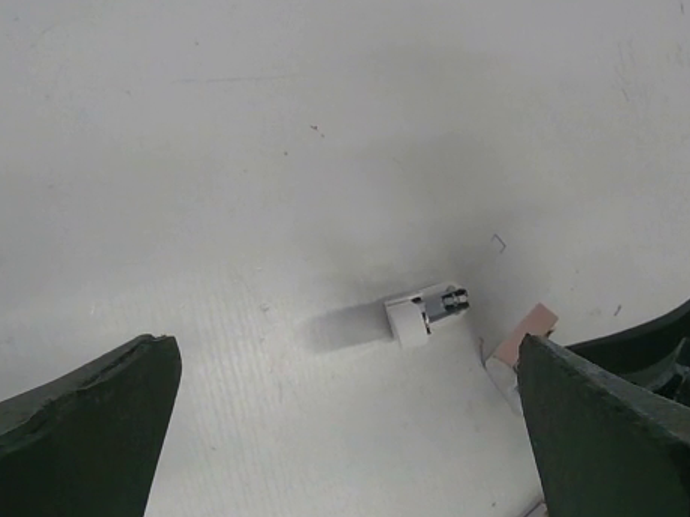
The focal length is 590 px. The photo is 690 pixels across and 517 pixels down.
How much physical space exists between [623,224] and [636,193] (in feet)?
0.122

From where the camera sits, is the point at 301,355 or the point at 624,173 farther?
the point at 624,173

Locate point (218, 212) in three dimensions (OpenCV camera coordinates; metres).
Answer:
(-0.073, -0.026, 0.342)

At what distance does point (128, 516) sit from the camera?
0.118 meters

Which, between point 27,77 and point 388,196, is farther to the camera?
point 388,196

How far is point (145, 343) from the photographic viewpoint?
13.3cm

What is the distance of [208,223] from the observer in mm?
339

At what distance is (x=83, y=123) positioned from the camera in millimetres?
315

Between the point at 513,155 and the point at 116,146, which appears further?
the point at 513,155

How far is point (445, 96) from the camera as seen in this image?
1.425 feet

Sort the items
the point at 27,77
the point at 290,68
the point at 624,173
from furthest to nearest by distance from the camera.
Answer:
the point at 624,173
the point at 290,68
the point at 27,77

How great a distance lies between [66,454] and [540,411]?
95 mm

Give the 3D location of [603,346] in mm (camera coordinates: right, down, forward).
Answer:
(161, 55, 364)

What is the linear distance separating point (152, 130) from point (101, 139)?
0.028 m

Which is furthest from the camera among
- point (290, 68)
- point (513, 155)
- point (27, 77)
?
point (513, 155)

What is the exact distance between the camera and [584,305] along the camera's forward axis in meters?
0.469

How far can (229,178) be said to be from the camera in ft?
1.143

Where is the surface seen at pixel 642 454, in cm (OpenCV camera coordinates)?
(4.3, 2.8, 8.4)

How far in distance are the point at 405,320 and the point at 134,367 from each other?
262mm

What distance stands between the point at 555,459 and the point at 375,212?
0.926 feet

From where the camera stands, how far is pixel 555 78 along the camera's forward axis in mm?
493

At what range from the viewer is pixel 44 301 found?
0.293 meters

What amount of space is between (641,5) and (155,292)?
20.77 inches
